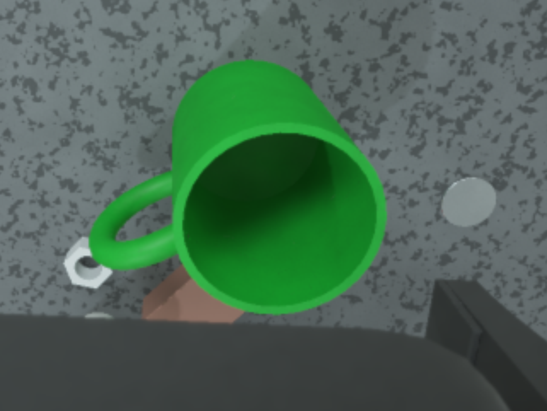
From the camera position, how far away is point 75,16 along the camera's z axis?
24.3cm

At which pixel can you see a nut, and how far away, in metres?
(82, 272), 0.287 metres

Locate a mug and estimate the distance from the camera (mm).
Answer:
(256, 195), 285 mm

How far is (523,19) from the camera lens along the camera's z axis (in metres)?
0.273

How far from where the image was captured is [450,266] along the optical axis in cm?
32.0

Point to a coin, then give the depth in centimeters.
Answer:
(467,202), 30.4 centimeters

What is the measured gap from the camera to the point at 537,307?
0.337 meters
